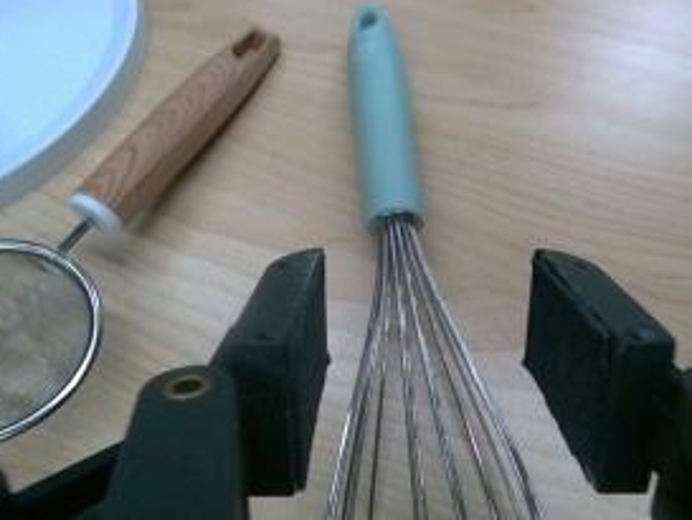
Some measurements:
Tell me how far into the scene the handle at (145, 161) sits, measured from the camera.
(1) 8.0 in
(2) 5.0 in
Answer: 1
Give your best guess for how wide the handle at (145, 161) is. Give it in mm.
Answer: 21 mm
